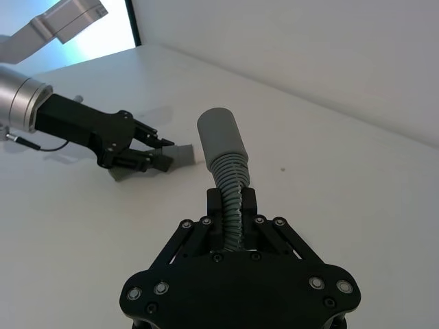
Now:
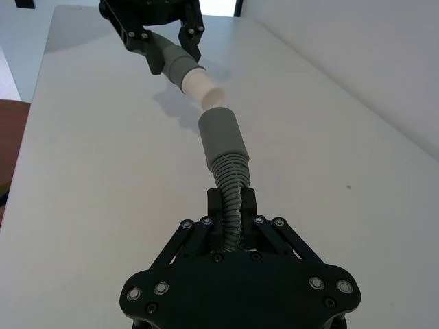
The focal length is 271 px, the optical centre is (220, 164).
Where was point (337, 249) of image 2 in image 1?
hidden
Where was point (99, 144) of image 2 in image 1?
[38, 228]
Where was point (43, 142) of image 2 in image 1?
out of view
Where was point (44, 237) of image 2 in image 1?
out of view
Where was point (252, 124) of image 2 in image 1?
hidden
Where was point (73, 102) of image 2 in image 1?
out of view
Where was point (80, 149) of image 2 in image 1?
[18, 240]
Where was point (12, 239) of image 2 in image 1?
out of view
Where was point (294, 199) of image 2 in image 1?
hidden
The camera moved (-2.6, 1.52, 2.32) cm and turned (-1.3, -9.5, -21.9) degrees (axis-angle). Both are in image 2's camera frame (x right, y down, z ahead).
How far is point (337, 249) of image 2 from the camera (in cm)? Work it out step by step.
Same point in image 1: hidden, so can't triangulate
Estimated depth: about 26.4 cm
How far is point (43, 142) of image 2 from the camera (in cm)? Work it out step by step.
Same point in image 1: out of view, so can't triangulate
Estimated depth: about 31.7 cm
